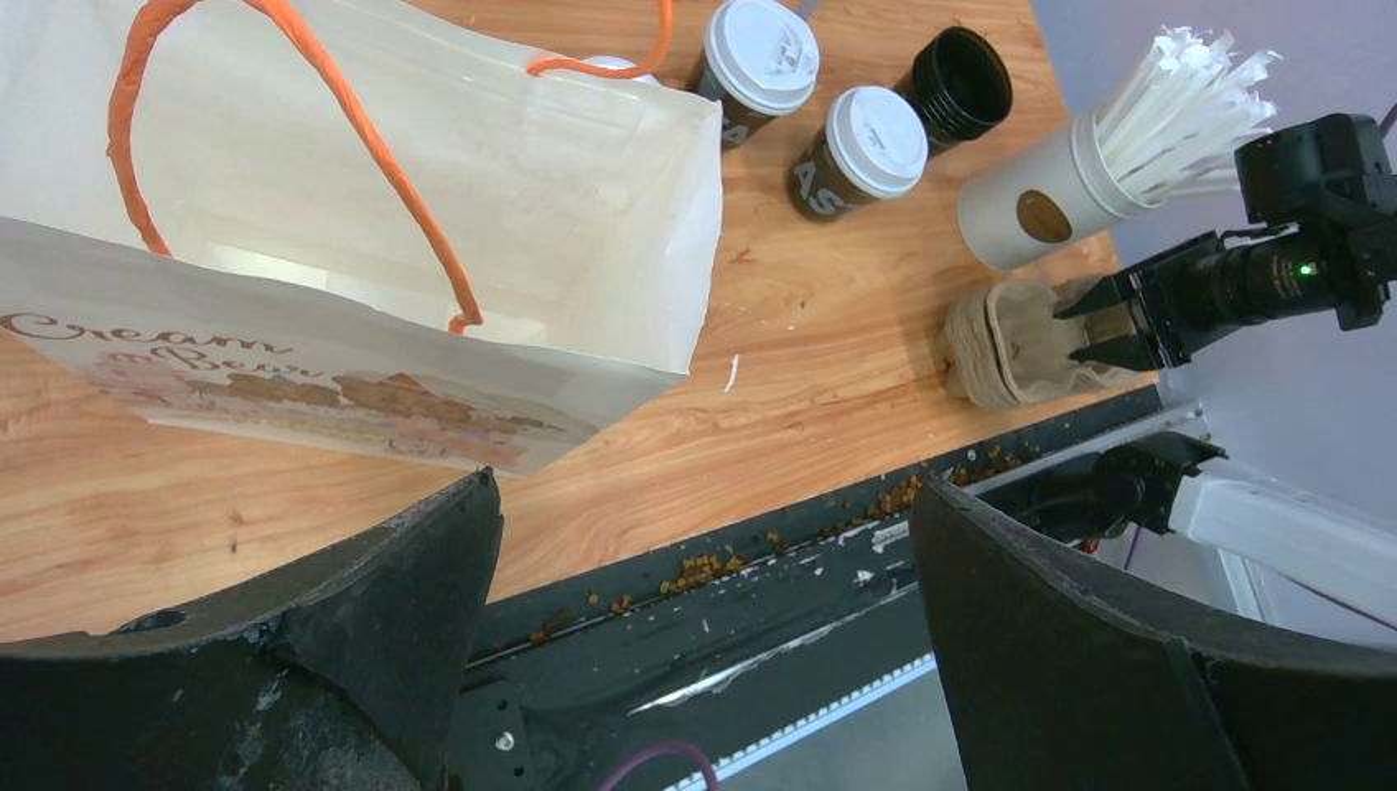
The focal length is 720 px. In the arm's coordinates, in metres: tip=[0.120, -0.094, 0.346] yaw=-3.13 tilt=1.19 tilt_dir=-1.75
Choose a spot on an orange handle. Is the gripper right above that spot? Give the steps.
Orange handle: at (137, 37)
Going straight down, the gripper lands at: (474, 551)
Offset right in the picture: about -0.112 m
Offset up in the picture: about 0.076 m
Picture right, in the arm's axes = (cos(yaw), sin(yaw)) = (cos(-3.13), sin(-3.13)) = (-1.000, -0.012)
Picture up, in the arm's axes = (-sin(yaw), cos(yaw)) = (0.012, -1.000)
Move = offset right * picture right + offset up * picture up = -0.112 * (-1.000, -0.012) + 0.076 * (0.012, -1.000) = (0.113, -0.075) m
New position = tip + move = (0.120, -0.094) + (0.113, -0.075) = (0.233, -0.169) m
Length of the move = sqrt(0.113^2 + (-0.075)^2) = 0.136 m
Lined up (within 0.02 m)? 0.136 >= 0.02, so no
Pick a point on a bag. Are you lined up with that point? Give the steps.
Bag: at (269, 336)
Going straight down, the gripper lands at: (474, 551)
Offset right in the picture: about -0.101 m
Offset up in the picture: about 0.059 m
Picture right, in the arm's axes = (cos(yaw), sin(yaw)) = (cos(-3.13), sin(-3.13)) = (-1.000, -0.012)
Picture up, in the arm's axes = (-sin(yaw), cos(yaw)) = (0.012, -1.000)
Move = offset right * picture right + offset up * picture up = -0.101 * (-1.000, -0.012) + 0.059 * (0.012, -1.000) = (0.102, -0.058) m
New position = tip + move = (0.120, -0.094) + (0.102, -0.058) = (0.222, -0.152) m
Length of the move = sqrt(0.102^2 + (-0.058)^2) = 0.117 m
Lined up (within 0.02 m)? 0.117 >= 0.02, so no
